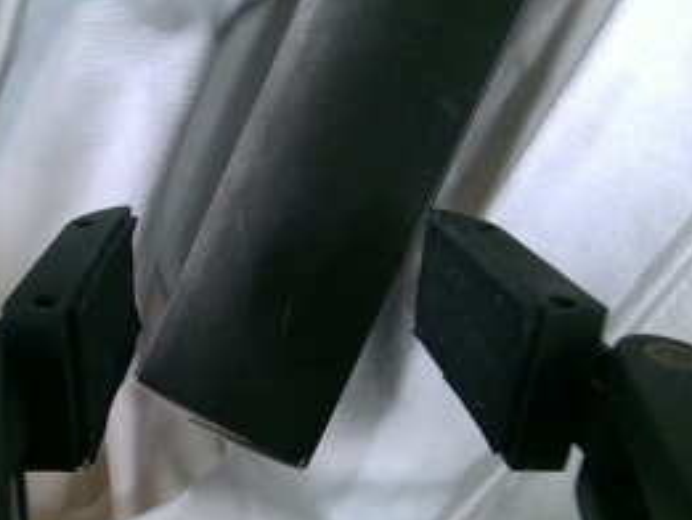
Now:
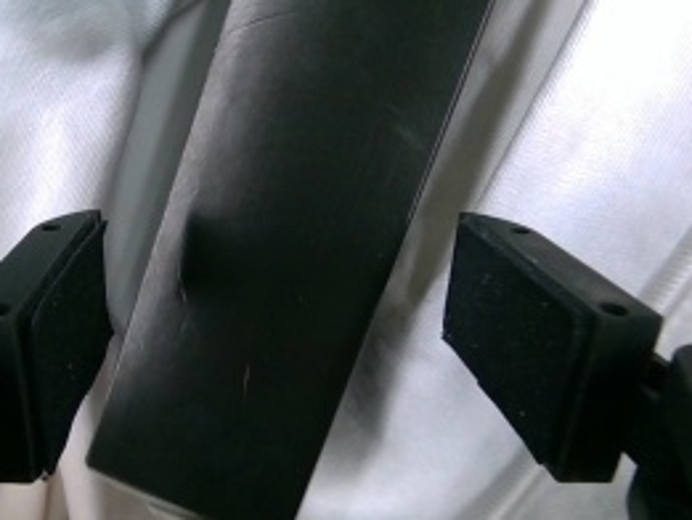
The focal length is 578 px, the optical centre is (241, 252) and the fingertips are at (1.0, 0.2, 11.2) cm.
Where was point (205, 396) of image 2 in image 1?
[249, 326]
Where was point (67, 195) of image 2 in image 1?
[141, 146]
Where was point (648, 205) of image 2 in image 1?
[653, 196]
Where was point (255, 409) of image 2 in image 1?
[294, 336]
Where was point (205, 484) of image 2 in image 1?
[244, 401]
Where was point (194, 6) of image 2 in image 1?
[265, 0]
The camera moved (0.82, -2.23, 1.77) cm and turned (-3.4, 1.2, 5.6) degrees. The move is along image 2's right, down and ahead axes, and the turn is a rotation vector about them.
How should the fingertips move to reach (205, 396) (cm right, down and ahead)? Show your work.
In image 1: (249, 326)
Lens distortion: small
Without the rotation = (249, 326) rotated by (3.4, -1.2, -5.6) degrees = (242, 291)
Disparity in y = 291 - 396 = -105 px
Pixels from centre = 291 - 252 = 39 px
Depth = (focal length · move down - pixels from centre · move ahead) / disparity = (578 · (-2.23) - 39 · 1.77) / (-105) = (-1288.94 - 69.03) / (-105) = -1357.97 / (-105) = 12.9 cm
Right of the camera = (x - centre x) · depth / focal length = (205 - 241) · 12.9 / 578 = -0.8 cm
Down from the camera = (y - centre y) · depth / focal length = (396 - 252) · 12.9 / 578 = 3.2 cm
Offset = (right, down, depth) - fingertips = (-0.8, 3.2, 12.9) - (1.0, 0.2, 11.2) = (-1.8, 3.0, 1.7) cm
Between the fingers? no
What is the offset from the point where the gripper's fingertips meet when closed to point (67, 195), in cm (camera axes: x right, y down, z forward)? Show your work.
In image 1: (141, 146)
Lens distortion: small
Without the rotation = (141, 146) rotated by (3.4, -1.2, -5.6) degrees = (115, 121)
Disparity in y = 121 - 195 = -74 px
Pixels from centre = 121 - 252 = -131 px
Depth = (focal length · move down - pixels from centre · move ahead) / disparity = (578 · (-2.23) - (-131) · 1.77) / (-74) = (-1288.94 - (-231.87)) / (-74) = -1057.07 / (-74) = 14.3 cm
Right of the camera = (x - centre x) · depth / focal length = (67 - 241) · 14.3 / 578 = -4.3 cm
Down from the camera = (y - centre y) · depth / focal length = (195 - 252) · 14.3 / 578 = -1.4 cm
Offset = (right, down, depth) - fingertips = (-4.3, -1.4, 14.3) - (1.0, 0.2, 11.2) = (-5.3, -1.6, 3.1) cm
Between the fingers? no
